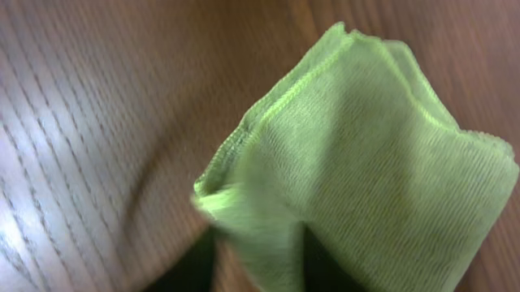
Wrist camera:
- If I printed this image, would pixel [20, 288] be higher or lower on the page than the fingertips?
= Lower
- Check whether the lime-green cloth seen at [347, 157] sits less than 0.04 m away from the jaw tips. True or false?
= False
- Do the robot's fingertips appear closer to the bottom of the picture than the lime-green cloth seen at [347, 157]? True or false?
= True
